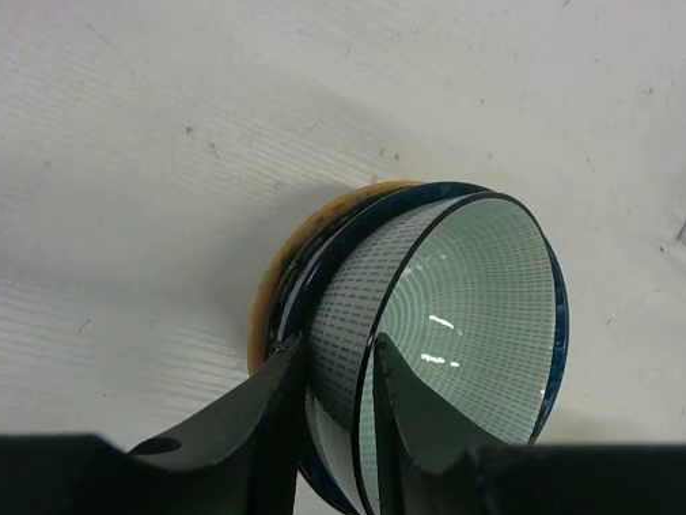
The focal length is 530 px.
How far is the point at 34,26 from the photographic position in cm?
20.4

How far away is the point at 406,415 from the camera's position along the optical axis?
0.289 feet

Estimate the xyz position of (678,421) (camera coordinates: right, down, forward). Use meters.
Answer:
(0.227, 0.111, 0.340)

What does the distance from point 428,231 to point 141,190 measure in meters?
0.132

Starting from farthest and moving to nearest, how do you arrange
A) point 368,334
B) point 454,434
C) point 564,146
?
point 564,146 → point 368,334 → point 454,434

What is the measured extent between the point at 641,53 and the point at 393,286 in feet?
0.847

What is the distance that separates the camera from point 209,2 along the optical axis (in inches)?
8.76

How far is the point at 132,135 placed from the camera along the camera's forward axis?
0.715 feet

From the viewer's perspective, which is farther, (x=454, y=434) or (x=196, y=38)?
(x=196, y=38)

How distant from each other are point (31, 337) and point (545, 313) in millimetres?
199

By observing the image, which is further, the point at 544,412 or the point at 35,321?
the point at 35,321

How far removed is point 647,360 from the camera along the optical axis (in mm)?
324

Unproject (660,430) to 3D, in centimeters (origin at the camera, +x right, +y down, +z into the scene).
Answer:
(21.2, 11.5, 33.5)

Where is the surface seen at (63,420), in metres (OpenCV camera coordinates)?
(-0.116, 0.068, 0.219)

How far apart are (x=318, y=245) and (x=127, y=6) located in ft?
0.434

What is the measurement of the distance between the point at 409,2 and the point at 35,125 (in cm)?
16.8

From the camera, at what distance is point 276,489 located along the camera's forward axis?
109 mm

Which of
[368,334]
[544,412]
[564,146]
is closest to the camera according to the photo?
[368,334]

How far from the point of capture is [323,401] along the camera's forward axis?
14.1 cm

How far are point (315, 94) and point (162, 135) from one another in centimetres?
6.8

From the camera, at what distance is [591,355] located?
308 millimetres

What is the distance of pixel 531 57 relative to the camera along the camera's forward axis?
0.274 meters

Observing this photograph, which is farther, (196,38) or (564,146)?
(564,146)
